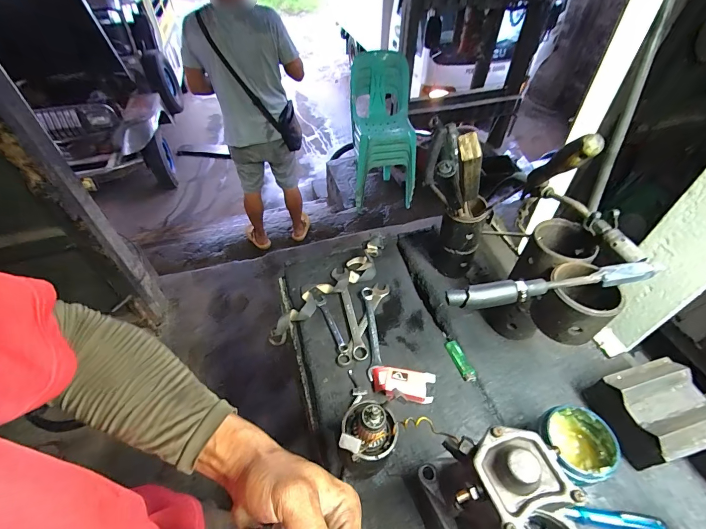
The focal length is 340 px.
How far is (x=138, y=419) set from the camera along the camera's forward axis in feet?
0.970

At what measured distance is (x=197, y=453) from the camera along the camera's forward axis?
0.290m

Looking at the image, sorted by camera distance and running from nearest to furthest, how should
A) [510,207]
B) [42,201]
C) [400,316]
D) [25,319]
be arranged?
1. [25,319]
2. [400,316]
3. [510,207]
4. [42,201]

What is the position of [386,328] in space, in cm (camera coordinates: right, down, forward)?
(6.8, 13.0, 69.3)

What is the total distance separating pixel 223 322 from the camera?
1.740 meters

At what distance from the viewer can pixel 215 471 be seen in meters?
0.290

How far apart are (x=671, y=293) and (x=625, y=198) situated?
1475mm

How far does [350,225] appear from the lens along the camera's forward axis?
268.4cm

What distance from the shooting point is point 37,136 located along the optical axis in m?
1.091

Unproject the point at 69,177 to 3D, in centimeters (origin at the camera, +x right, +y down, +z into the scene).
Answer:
(-95.5, -29.5, 115.5)

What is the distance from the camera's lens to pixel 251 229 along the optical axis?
2.525m

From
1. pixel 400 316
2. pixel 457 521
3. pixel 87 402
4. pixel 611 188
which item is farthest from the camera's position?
pixel 611 188

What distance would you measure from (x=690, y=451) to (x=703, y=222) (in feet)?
1.226

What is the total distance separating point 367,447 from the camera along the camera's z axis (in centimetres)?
43.6

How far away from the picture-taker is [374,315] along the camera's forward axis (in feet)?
2.286

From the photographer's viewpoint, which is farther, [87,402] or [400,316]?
[400,316]

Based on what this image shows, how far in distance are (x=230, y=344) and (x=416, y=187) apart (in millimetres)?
1824

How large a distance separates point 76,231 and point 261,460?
1.312 m

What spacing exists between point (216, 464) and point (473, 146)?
36.7 centimetres

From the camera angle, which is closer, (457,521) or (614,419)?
(457,521)

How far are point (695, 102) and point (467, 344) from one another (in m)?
2.000

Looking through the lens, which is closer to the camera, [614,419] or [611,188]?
[614,419]

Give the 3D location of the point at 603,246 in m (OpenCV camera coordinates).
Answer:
(0.359, -0.026, 0.489)
